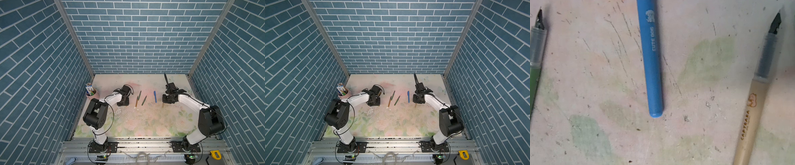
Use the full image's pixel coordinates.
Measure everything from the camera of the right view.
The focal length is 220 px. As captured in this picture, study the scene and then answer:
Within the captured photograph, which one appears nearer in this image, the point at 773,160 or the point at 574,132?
the point at 773,160

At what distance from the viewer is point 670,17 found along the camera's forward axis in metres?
0.17

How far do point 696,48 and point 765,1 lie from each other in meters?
0.06

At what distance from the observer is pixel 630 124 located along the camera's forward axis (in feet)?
0.63

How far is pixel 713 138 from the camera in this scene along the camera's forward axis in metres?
0.17

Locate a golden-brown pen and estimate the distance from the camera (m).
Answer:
(752, 109), 0.142 m

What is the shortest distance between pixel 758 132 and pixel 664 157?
0.08 m

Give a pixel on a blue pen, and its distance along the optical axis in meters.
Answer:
(645, 13), 0.165 meters

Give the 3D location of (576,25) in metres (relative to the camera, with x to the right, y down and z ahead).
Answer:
(-0.066, -0.043, 0.202)

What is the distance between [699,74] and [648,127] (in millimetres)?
58

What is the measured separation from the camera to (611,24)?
18.9 cm

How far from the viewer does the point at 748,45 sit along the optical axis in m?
0.15

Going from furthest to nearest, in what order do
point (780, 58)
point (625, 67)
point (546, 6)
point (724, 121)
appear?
point (546, 6)
point (625, 67)
point (724, 121)
point (780, 58)

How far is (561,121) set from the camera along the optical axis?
0.22 m

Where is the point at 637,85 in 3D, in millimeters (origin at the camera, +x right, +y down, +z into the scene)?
(-17, 2, 186)

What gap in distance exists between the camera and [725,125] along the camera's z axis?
0.16 meters

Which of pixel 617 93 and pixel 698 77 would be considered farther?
pixel 617 93

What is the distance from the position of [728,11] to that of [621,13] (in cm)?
8.3

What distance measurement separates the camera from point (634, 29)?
0.597ft
